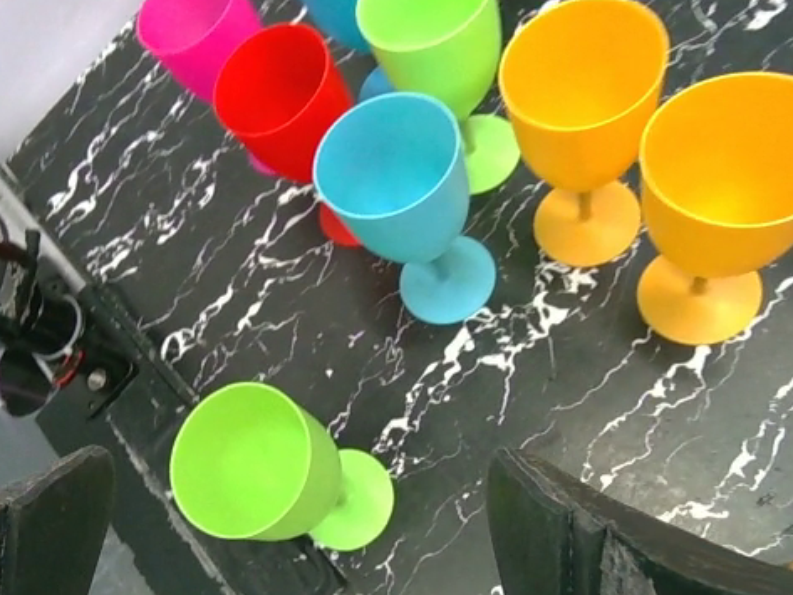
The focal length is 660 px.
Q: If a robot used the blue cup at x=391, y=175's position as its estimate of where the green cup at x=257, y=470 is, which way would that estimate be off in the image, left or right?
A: right
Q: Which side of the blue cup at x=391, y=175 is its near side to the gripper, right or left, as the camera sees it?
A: left
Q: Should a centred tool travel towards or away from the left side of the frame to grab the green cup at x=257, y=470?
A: towards
